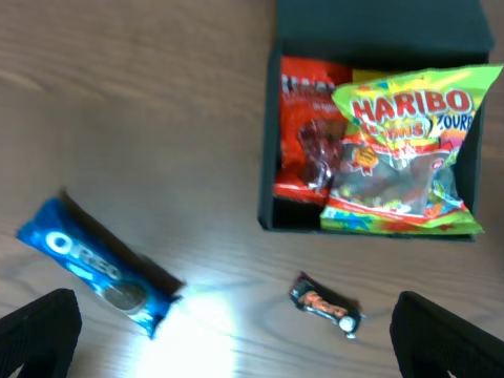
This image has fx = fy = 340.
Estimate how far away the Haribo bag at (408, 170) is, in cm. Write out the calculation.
Actual span ≈ 14.7 cm
Endpoints: (402, 232), (418, 71)
Span in pixels = √((418 − 402)² + (232 − 71)²) = 162 px
Distance = focal length × actual span ÷ span in pixels = 340 × 14.7 ÷ 162 = 30.9 cm
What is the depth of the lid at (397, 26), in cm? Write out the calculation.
Actual span ≈ 20.0 cm
Endpoints: (277, 26), (487, 26)
Span in pixels = 487 − 277 = 210 px
Distance = focal length × actual span ÷ span in pixels = 340 × 20.0 ÷ 210 = 32.4 cm
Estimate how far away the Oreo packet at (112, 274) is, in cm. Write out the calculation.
Actual span ≈ 17.7 cm
Endpoints: (35, 216), (166, 314)
Span in pixels = √((166 − 35)² + (314 − 216)²) = 164 px
Distance = focal length × actual span ÷ span in pixels = 340 × 17.7 ÷ 164 = 36.7 cm
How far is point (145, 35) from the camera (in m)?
0.385
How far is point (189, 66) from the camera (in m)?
0.387
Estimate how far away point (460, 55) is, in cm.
31.6
